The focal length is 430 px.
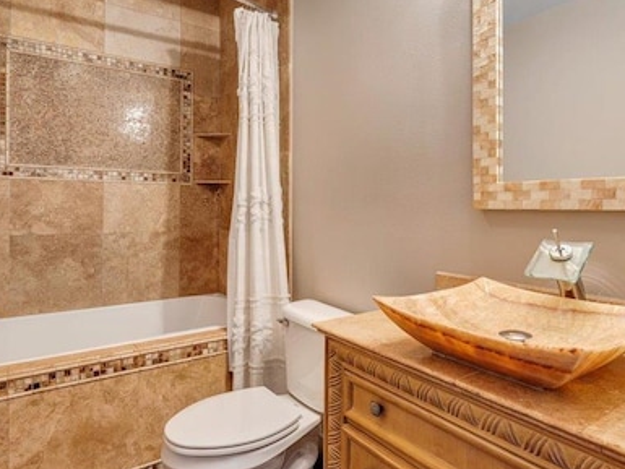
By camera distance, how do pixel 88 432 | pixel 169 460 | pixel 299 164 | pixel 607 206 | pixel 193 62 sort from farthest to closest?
pixel 193 62 → pixel 299 164 → pixel 88 432 → pixel 169 460 → pixel 607 206

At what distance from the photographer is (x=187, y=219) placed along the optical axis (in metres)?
2.76

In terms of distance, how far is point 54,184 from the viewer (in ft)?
7.63

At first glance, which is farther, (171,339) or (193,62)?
(193,62)

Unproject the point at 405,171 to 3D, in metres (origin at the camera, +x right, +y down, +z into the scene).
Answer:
(0.35, -0.25, 1.61)

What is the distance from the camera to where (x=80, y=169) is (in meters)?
2.38

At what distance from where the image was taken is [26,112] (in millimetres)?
2224

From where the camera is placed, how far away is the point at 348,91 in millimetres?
1834

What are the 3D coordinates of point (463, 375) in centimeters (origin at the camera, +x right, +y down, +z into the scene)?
(30, 27, 86)

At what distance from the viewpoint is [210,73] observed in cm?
278

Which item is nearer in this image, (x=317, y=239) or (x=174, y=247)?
(x=317, y=239)

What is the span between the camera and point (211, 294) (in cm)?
288

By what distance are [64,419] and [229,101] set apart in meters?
1.93

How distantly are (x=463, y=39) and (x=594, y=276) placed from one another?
2.71 feet

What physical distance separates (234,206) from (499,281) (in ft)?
4.26

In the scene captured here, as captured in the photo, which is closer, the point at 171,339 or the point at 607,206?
the point at 607,206

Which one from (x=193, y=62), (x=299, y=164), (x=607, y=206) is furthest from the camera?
(x=193, y=62)

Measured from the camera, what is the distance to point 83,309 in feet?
8.08

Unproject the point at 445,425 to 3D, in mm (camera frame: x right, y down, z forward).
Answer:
(264, 376, 870)

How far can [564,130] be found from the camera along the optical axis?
1155mm

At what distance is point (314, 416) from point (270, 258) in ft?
2.53

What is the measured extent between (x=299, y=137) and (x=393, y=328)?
129 cm

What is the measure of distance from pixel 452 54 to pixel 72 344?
7.94 feet
